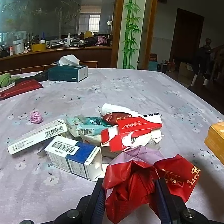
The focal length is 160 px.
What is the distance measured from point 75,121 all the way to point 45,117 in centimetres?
12.0

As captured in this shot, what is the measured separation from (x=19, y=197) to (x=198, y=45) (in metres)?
5.490

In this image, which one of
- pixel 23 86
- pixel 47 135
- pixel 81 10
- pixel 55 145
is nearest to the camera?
pixel 55 145

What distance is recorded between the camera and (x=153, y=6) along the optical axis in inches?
41.45

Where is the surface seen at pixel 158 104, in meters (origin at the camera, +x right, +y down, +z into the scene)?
(0.129, -0.023, 0.449)

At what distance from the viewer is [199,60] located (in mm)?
2827

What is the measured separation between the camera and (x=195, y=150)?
0.269 m

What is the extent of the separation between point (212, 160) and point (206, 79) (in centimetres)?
341.0

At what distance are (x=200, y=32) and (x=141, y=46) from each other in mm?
4276

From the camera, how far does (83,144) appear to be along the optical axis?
0.724ft

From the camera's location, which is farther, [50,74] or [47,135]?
[50,74]

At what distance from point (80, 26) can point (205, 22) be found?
4721 mm

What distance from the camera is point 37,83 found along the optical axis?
573 mm

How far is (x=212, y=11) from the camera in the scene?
3.770 meters

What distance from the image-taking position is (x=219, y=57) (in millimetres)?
2725

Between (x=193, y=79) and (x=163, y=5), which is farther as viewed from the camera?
(x=163, y=5)

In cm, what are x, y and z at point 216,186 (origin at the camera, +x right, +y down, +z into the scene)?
(15.7, 10.7, 19.0)

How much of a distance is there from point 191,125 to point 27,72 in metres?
1.188

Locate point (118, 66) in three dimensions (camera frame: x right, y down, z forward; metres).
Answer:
(0.048, -0.401, 1.395)

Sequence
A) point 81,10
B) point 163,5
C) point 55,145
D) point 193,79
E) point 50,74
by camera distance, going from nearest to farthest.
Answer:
point 55,145 → point 50,74 → point 81,10 → point 193,79 → point 163,5

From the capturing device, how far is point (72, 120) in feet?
0.961

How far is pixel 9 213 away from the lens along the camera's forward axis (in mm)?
146

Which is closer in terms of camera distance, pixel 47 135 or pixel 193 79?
pixel 47 135
